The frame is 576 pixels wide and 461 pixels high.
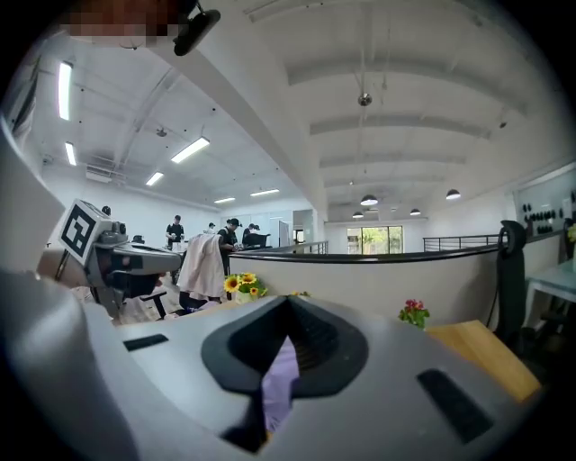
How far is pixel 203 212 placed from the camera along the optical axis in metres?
5.42

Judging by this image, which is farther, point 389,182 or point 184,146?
point 389,182

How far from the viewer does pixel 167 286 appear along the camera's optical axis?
2357mm

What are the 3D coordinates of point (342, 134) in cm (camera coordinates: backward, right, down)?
(-285.9, 138.7, -233.9)

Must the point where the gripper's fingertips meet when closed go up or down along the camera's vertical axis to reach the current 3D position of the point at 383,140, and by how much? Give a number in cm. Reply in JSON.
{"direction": "up", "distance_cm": 240.5}

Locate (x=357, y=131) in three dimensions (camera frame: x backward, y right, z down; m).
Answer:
(-2.662, 1.723, -2.364)

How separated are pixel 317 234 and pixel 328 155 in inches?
112.02

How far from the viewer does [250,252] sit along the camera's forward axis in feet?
2.94

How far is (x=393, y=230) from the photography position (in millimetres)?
4826

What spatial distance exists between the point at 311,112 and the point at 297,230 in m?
3.98

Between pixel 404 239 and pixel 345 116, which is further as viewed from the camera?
pixel 404 239

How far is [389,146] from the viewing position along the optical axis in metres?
2.96

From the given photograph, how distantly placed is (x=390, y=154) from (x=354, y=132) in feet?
5.38

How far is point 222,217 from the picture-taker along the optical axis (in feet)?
18.79

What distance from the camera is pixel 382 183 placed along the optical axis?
14.622 feet

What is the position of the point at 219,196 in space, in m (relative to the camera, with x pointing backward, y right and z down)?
(-5.577, -3.021, -1.389)

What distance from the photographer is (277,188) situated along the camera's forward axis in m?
5.06

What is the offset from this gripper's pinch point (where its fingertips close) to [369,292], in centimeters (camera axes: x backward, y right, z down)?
(-44.0, 39.6, 25.1)

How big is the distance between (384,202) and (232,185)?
262.81 inches

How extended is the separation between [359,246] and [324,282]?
5314 millimetres

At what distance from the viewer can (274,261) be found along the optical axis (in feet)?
2.43

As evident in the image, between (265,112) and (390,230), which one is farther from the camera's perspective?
(390,230)

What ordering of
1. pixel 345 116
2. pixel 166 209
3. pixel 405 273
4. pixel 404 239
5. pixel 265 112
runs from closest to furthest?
pixel 405 273, pixel 265 112, pixel 345 116, pixel 166 209, pixel 404 239

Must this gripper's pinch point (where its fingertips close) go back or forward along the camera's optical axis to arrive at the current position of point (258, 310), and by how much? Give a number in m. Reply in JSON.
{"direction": "back", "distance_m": 0.029}

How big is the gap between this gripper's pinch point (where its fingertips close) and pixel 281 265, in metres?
0.64

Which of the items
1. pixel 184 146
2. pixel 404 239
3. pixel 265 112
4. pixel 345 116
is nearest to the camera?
pixel 265 112

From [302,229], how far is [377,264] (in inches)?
189.45
